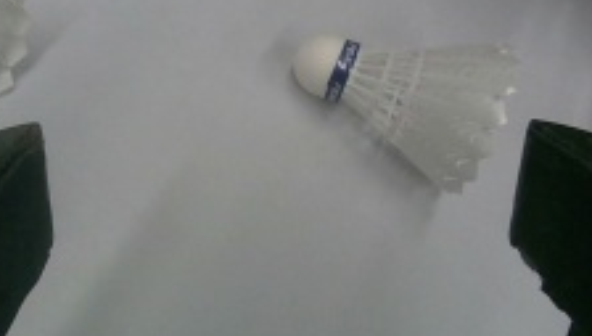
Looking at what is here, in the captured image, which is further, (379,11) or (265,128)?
(379,11)

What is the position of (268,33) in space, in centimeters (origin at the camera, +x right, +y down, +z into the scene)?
(-1.3, -5.9, 24.8)

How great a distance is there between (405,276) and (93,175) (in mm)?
128

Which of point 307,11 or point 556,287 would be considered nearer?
point 556,287

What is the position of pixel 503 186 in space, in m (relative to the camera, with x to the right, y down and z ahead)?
(0.094, 0.008, 0.277)

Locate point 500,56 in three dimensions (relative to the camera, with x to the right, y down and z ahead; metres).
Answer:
(0.076, -0.042, 0.222)

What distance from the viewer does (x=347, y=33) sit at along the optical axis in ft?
0.876

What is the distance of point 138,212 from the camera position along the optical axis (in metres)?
0.199

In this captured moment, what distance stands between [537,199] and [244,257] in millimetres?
133

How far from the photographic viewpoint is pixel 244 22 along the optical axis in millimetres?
244

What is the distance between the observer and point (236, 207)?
0.217 meters

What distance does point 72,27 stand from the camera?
0.686 feet

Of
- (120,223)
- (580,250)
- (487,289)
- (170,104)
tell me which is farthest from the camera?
(487,289)

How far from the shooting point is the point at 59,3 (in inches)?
8.26

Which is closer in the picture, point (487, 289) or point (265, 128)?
point (265, 128)

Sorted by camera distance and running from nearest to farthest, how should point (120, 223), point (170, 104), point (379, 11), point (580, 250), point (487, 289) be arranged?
point (580, 250), point (120, 223), point (170, 104), point (487, 289), point (379, 11)

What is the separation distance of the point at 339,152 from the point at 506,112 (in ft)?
0.329

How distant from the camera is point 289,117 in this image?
239mm

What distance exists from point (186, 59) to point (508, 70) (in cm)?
12.2

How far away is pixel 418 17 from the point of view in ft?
0.953

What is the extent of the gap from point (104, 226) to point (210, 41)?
8.9cm

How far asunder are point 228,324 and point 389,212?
8.4 centimetres

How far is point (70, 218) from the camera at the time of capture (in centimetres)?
18.9
